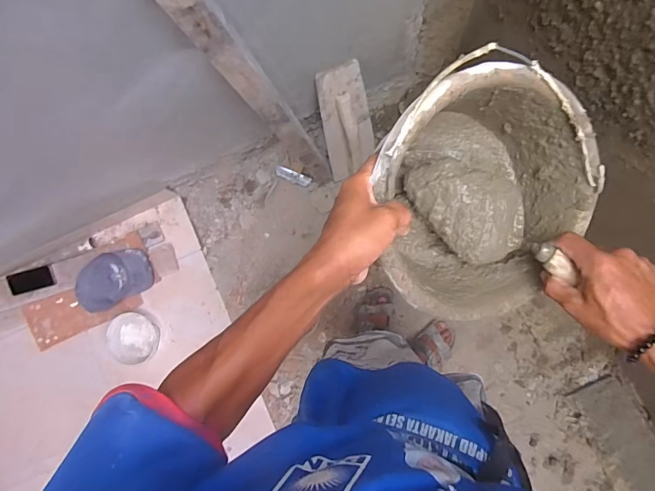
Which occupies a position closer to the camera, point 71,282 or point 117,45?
point 117,45

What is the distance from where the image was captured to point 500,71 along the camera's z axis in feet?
1.27

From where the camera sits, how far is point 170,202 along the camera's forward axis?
1.43 meters

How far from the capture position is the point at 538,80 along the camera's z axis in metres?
0.40

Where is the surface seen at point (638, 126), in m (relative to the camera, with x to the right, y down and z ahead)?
(0.507, -0.194, 0.696)

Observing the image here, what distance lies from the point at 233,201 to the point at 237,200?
15 millimetres

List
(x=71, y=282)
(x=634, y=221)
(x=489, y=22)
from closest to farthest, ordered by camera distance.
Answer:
(x=634, y=221)
(x=489, y=22)
(x=71, y=282)

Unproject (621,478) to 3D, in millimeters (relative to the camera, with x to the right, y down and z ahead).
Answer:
(835, 665, 1215)

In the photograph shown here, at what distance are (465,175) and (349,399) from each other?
0.992 feet

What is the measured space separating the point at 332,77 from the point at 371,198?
0.75 m

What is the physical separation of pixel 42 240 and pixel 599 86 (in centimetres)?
150.4

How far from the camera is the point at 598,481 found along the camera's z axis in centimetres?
122.6

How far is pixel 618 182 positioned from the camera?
0.82 m

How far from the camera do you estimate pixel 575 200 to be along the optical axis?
1.511 feet

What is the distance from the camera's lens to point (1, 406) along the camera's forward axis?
163.1 cm

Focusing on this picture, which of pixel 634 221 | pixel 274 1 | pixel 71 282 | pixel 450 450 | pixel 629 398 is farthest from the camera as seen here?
pixel 71 282

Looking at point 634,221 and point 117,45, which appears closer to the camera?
point 634,221

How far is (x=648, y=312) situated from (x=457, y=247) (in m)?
0.18

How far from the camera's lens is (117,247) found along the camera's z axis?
54.19 inches

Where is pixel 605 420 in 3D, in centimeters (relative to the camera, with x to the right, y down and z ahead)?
(80.7, 51.0, 124.1)

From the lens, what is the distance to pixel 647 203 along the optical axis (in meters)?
0.78

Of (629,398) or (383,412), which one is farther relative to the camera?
(629,398)

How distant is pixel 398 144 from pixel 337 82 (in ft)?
2.45
